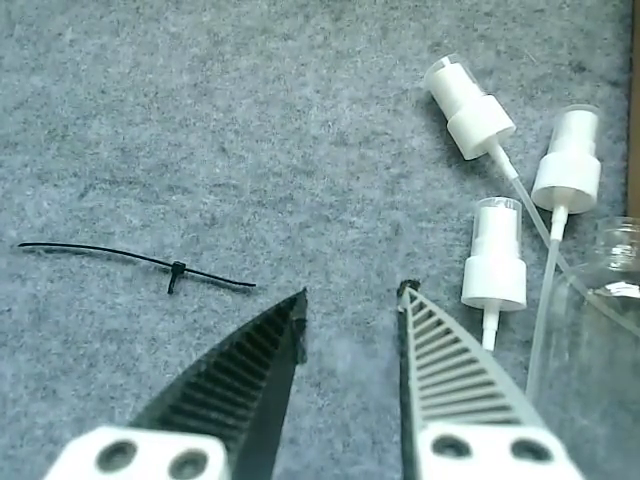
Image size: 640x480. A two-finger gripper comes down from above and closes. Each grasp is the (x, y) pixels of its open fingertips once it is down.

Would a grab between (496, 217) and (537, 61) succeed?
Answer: No

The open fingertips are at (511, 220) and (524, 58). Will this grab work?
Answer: No

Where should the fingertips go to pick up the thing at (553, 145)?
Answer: [[429, 158], [606, 113]]

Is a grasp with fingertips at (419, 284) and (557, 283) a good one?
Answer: Yes

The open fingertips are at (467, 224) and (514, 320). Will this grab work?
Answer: No

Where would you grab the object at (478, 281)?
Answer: [[432, 263], [547, 280]]

